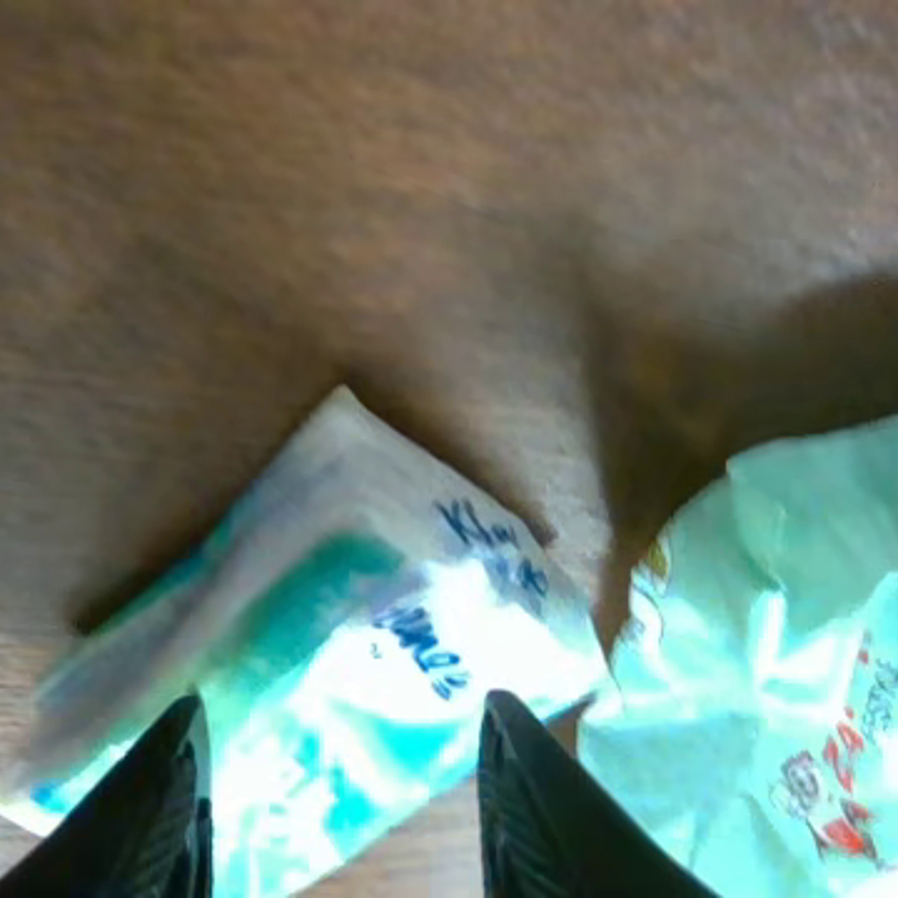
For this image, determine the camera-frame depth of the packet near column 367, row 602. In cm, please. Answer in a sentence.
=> It's 8.9 cm away.
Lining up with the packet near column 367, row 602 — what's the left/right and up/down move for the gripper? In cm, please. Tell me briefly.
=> 0.3 cm to the right and 1.8 cm up, roughly.
